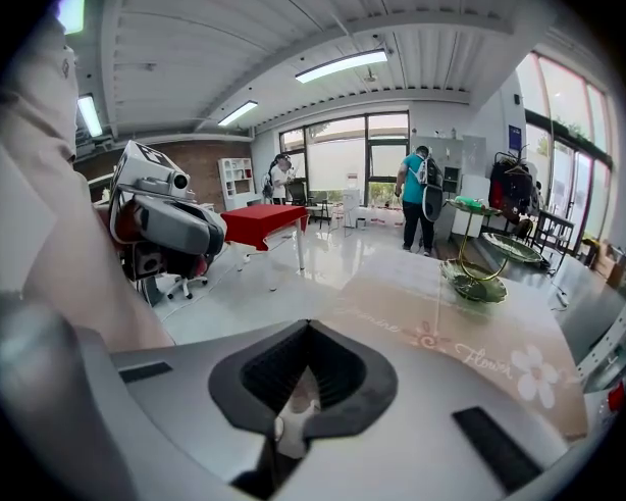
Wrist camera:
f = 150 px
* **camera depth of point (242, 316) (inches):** 50.0
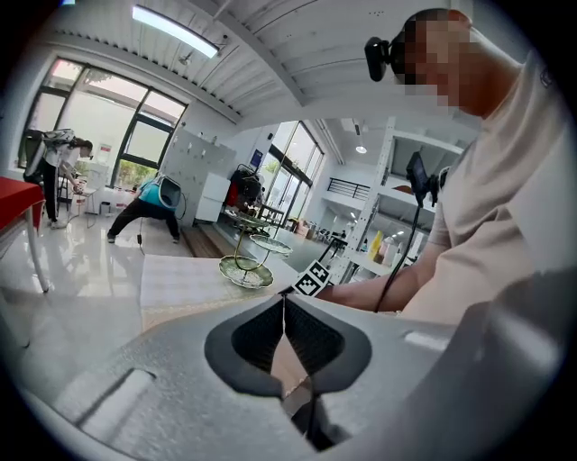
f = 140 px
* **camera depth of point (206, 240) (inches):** 89.4
